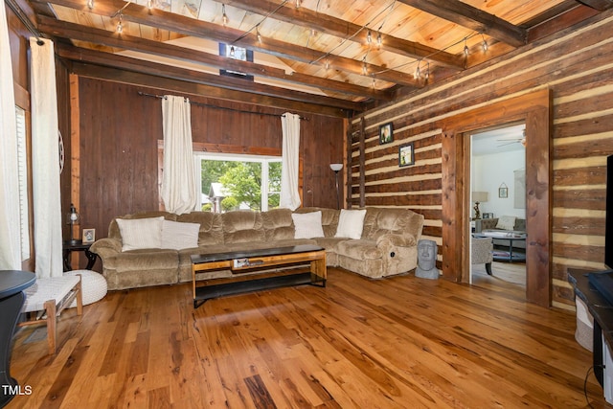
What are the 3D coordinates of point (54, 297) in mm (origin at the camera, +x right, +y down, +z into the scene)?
(-1867, 687, 2146)

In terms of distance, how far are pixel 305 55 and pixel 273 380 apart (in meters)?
3.40

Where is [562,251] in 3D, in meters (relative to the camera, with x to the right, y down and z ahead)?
(2.50, 0.46, 2.83)

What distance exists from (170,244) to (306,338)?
261 centimetres

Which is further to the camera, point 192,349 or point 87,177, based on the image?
point 87,177

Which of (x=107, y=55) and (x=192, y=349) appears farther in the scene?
(x=107, y=55)

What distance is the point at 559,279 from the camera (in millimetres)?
2848

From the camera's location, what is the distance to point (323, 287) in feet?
11.8

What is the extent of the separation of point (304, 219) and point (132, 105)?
3179 mm

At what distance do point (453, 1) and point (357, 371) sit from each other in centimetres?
311

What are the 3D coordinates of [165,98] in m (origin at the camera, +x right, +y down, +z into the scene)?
(-2.16, -1.63, 4.44)

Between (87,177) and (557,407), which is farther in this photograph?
(87,177)

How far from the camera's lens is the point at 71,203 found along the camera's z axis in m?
3.96

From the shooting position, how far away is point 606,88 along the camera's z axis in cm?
253

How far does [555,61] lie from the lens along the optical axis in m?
2.87

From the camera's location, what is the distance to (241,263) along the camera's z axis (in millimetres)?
3127

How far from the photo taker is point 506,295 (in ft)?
10.7

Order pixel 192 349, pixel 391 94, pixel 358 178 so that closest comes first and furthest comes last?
pixel 192 349 → pixel 391 94 → pixel 358 178

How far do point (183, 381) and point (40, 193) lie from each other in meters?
2.40

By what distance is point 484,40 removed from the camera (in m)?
3.24

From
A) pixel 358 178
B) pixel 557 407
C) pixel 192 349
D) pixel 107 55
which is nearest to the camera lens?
pixel 557 407

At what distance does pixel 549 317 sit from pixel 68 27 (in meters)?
5.55

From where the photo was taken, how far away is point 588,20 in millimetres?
2619
